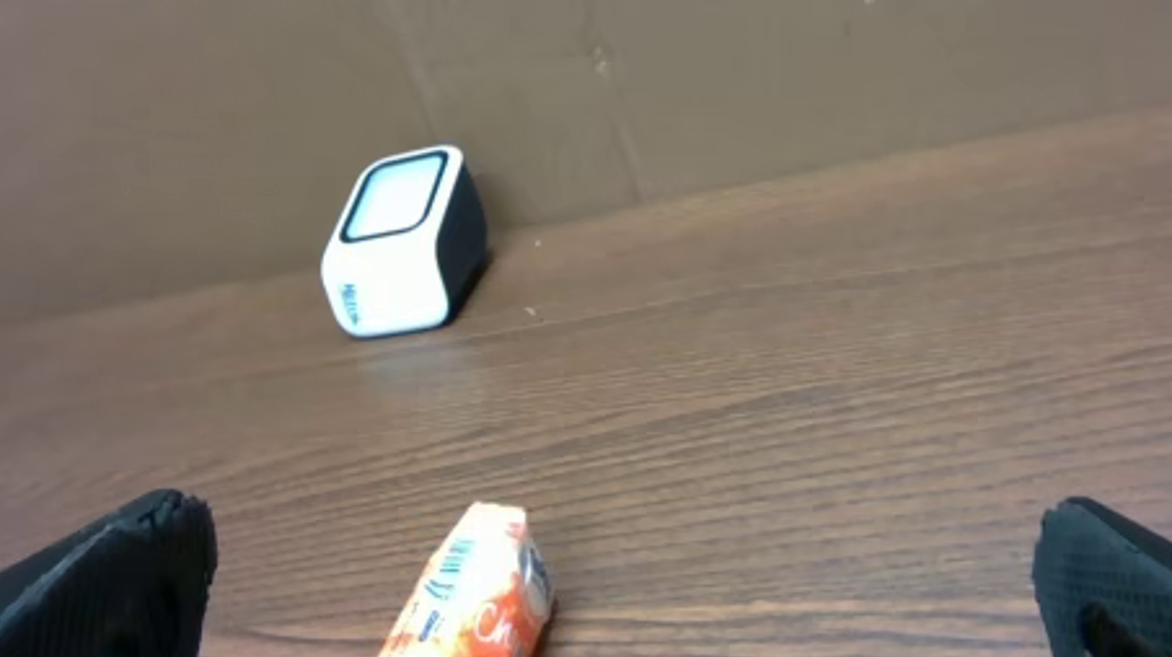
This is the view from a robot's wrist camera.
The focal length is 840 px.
If the centre marker had to be moved to sit on the white barcode scanner, should the marker go left or right?
left
If the camera wanted to lean toward the white barcode scanner, which way would it lean, left or right?
left
